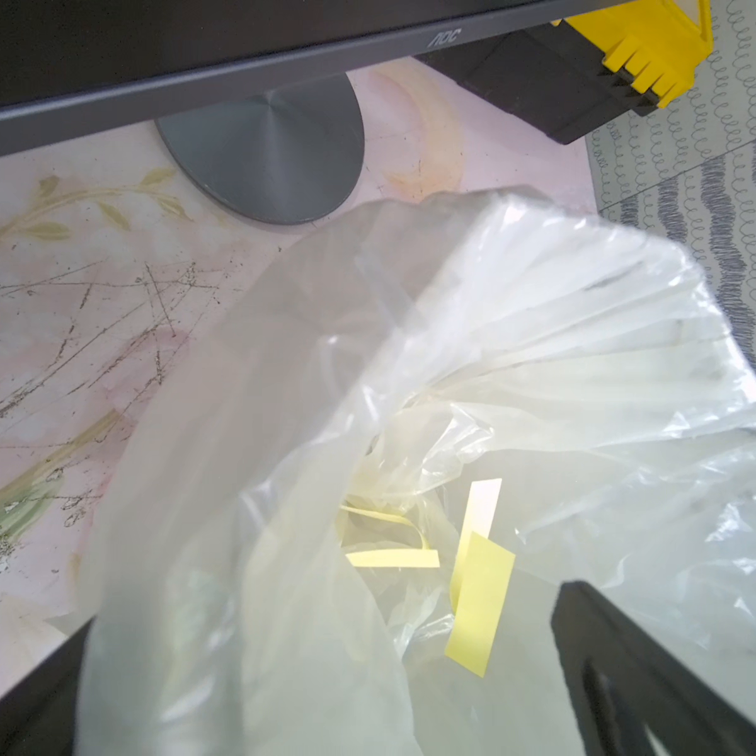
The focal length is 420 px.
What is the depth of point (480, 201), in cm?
9.7
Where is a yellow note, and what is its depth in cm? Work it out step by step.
Pixel: (487, 568)
Edge pixels: (459, 663), (491, 541)
Size in the image = √((491 - 459)² + (663 - 541)²) = 126 px
Real size ≈ 6.3 cm
Depth = focal length × real size / size in the image = 420 × 6.3 / 126 = 21.0 cm
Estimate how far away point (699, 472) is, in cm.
17.3
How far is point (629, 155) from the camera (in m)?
0.693
